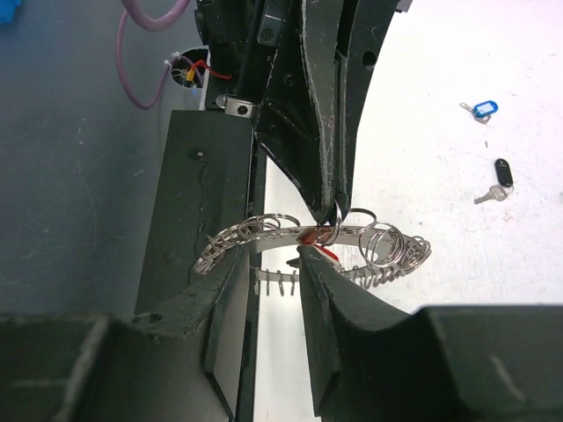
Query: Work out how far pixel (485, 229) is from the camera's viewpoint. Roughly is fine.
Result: Pixel (485, 229) sits about 0.48 m away.
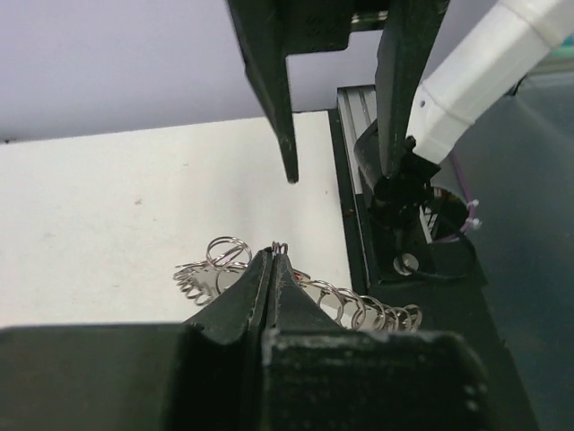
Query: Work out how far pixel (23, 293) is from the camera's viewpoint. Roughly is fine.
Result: Pixel (23, 293) sits about 0.48 m away.
